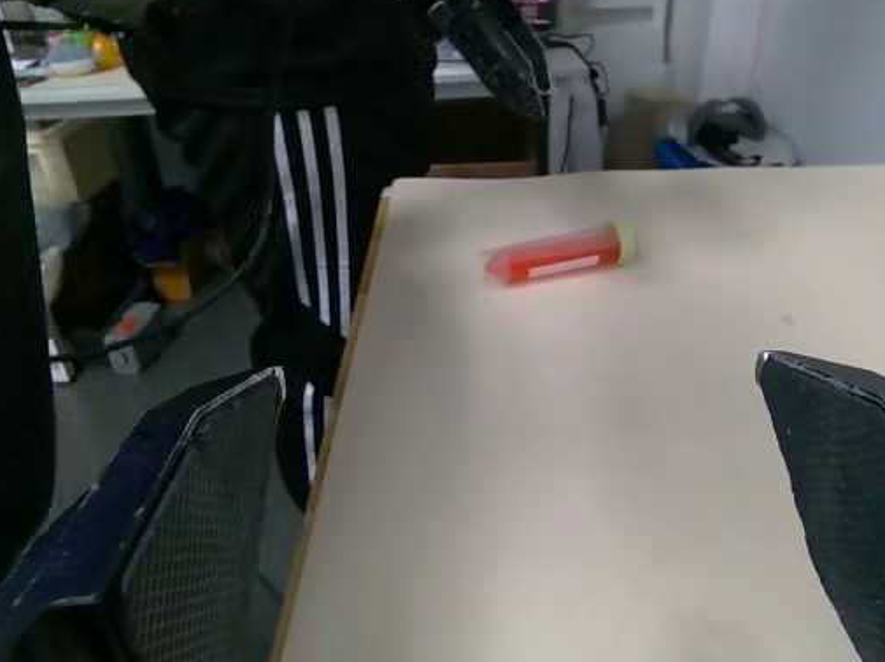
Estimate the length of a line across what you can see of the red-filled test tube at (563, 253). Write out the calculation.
True span ≈ 11.6 cm
Edge pixels: (486, 267), (636, 240)
Span in the image = √((636 − 486)² + (267 − 240)²) = 152 px
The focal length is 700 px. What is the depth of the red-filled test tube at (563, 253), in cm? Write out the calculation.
Depth = focal length × true span / span in the image = 700 × 11.6 / 152 = 53.4 cm
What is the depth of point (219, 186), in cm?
83.0
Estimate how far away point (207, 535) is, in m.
0.072
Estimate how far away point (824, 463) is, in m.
0.086
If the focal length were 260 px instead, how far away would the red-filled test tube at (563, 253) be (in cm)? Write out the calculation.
Depth = focal length × true span / span in the image = 260 × 11.6 / 152 = 19.8 cm
